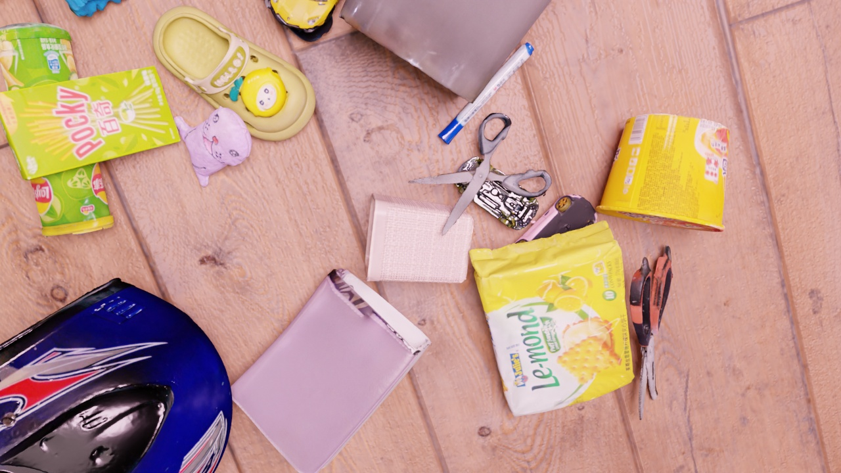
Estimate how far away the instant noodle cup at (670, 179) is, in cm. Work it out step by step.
Edge pixels: (595, 207), (724, 207)
Real size across the view ≈ 14.3 cm
Apparent size = 724 - 595 = 129 px
Focal length ≈ 600 px
Distance = focal length * real size / apparent size = 600 * 14.3 / 129 = 66.5 cm
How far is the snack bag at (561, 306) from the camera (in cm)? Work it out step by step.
Edge pixels: (542, 238), (579, 403)
Real size across the view ≈ 19.8 cm
Apparent size = sqrt((579 - 542)^2 + (403 - 238)^2) = 169 px
Distance = focal length * real size / apparent size = 600 * 19.8 / 169 = 70.3 cm
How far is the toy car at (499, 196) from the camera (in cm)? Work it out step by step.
Edge pixels: (459, 167), (532, 221)
Real size across the view ≈ 10.7 cm
Apparent size = sqrt((532 - 459)^2 + (221 - 167)^2) = 91 px
Distance = focal length * real size / apparent size = 600 * 10.7 / 91 = 70.5 cm
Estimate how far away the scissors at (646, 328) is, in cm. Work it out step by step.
Edge pixels: (663, 248), (641, 418)
Real size across the view ≈ 20.8 cm
Apparent size = sqrt((663 - 641)^2 + (418 - 248)^2) = 171 px
Distance = focal length * real size / apparent size = 600 * 20.8 / 171 = 73.0 cm
